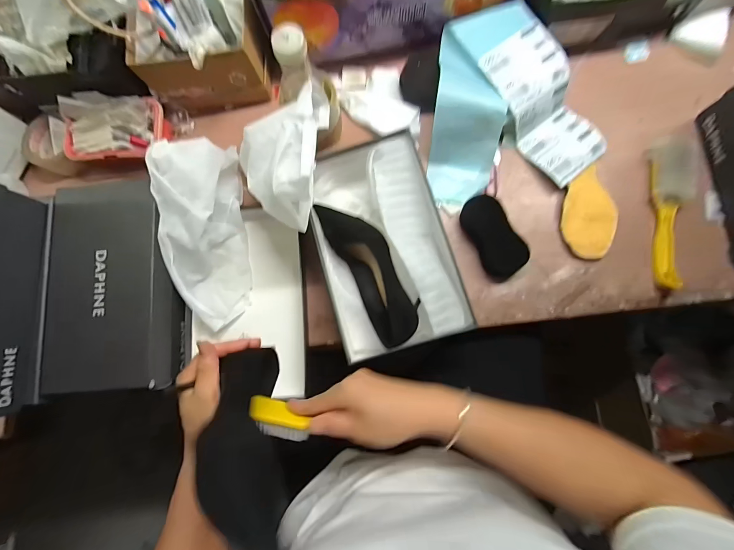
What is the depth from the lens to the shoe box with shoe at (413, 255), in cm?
48.5
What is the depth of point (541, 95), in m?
0.483
